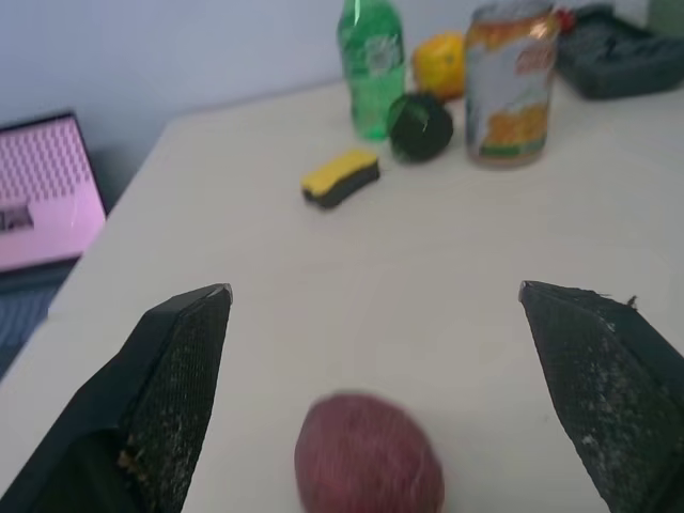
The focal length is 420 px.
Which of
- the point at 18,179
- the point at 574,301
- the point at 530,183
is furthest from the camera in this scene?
the point at 18,179

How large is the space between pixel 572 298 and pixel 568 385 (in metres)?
0.017

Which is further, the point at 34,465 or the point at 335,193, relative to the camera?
the point at 335,193

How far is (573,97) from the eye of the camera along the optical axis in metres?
0.421

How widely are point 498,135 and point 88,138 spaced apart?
65.5 centimetres

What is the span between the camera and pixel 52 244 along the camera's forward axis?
68.5 cm

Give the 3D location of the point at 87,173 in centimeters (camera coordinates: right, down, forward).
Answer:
(-39.5, -13.1, 65.1)

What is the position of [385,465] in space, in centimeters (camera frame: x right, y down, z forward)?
(1.4, 6.8, 13.7)

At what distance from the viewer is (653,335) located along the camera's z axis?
0.219ft

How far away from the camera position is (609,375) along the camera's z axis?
0.069 meters

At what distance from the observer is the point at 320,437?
15.2 cm

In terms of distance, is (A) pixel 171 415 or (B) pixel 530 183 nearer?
(A) pixel 171 415

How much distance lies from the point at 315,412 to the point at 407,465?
0.138 ft

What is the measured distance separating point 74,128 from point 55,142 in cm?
4.2

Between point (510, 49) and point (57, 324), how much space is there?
398 millimetres

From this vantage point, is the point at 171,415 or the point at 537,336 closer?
the point at 171,415

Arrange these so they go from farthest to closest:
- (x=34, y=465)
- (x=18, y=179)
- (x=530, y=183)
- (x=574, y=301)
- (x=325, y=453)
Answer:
1. (x=18, y=179)
2. (x=530, y=183)
3. (x=325, y=453)
4. (x=574, y=301)
5. (x=34, y=465)

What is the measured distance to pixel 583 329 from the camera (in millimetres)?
76

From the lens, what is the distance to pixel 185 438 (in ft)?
0.237

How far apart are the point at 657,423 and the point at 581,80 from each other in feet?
1.440

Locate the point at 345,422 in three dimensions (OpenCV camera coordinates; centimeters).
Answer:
(0.2, 6.0, 15.2)

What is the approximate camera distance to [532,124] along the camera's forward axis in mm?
328

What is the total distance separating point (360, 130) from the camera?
0.430 m
